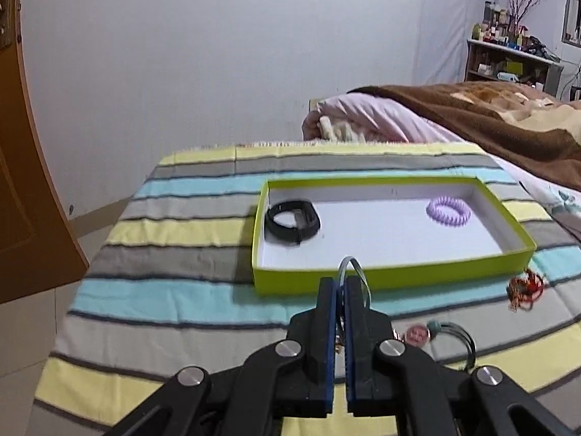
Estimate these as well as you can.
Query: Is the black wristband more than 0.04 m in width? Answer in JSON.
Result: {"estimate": true}
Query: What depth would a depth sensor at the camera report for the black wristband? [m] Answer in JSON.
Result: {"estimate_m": 0.317}
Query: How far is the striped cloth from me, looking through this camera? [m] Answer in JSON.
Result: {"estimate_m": 0.248}
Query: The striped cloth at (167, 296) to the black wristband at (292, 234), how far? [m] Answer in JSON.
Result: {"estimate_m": 0.139}
